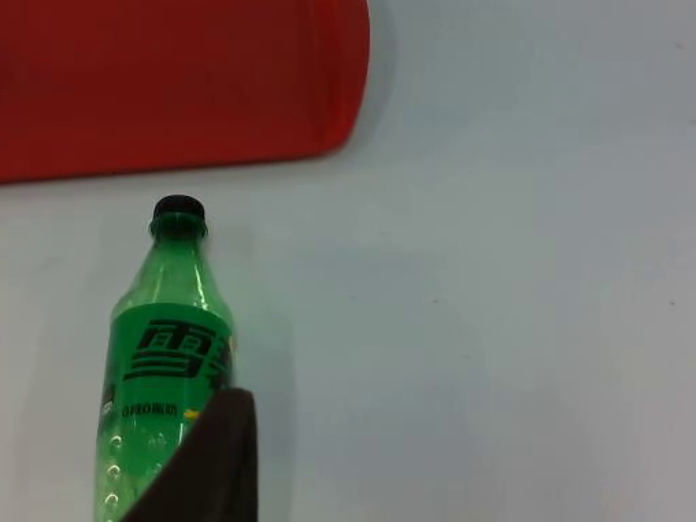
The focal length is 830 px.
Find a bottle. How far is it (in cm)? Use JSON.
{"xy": [170, 347], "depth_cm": 37.7}
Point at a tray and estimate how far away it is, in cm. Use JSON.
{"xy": [106, 55], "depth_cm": 59.8}
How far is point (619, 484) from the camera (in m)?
0.388
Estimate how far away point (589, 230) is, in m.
0.482
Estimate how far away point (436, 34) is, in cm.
60.2
